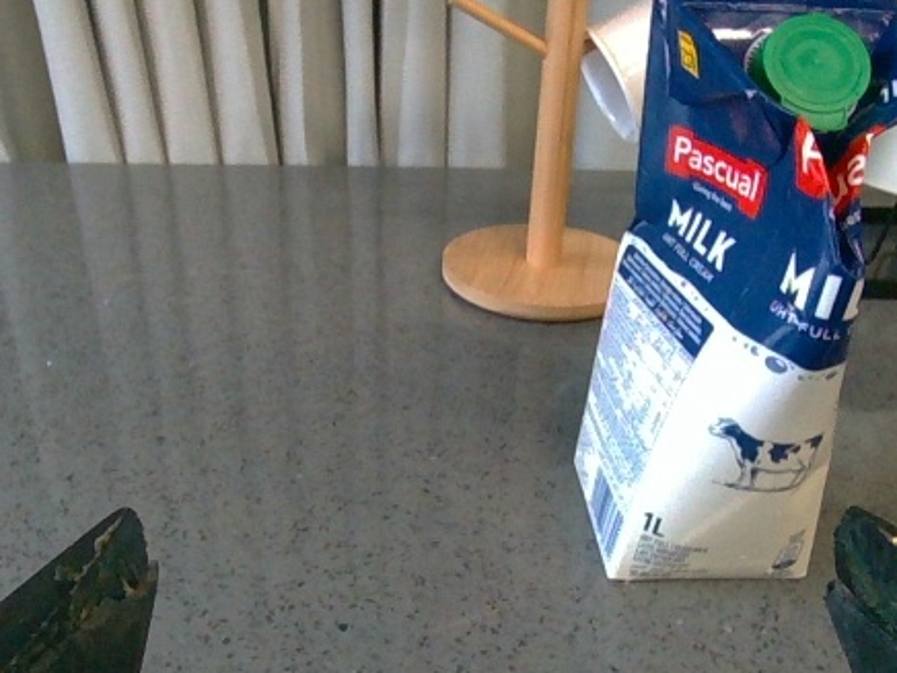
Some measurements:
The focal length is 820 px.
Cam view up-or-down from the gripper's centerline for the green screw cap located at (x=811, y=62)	up
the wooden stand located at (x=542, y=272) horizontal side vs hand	right
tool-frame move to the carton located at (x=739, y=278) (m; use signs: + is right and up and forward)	(0.090, -0.034, 0.142)
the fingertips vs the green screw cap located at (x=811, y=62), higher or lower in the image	lower
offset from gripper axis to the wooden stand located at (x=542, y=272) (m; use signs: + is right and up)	(0.077, -0.143)
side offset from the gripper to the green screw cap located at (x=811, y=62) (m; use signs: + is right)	0.103
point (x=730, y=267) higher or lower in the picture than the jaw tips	higher
